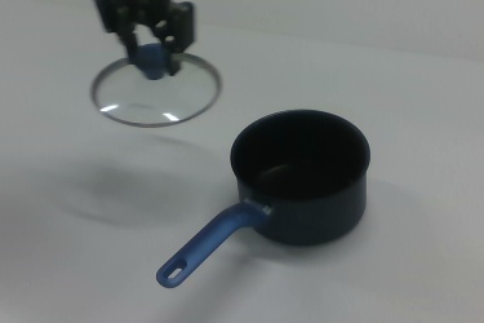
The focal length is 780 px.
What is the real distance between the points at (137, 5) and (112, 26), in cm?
6.8
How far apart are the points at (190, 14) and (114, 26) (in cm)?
12.3
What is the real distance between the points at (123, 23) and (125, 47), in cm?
4.4
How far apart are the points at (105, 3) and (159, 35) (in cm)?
8.8
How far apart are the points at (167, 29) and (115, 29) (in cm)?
8.4
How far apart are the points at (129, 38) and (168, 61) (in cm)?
6.7
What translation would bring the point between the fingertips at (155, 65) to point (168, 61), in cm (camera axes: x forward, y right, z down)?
-3.9, 1.7, -0.5
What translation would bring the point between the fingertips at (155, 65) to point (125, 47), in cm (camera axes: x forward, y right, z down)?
-0.4, -3.8, -2.3
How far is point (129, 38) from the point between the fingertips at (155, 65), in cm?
4.8
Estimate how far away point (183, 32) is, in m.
0.923
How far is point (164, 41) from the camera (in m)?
0.948
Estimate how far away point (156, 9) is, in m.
0.925
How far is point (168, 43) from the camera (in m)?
0.946
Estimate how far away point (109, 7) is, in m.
0.986
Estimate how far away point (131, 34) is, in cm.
100.0
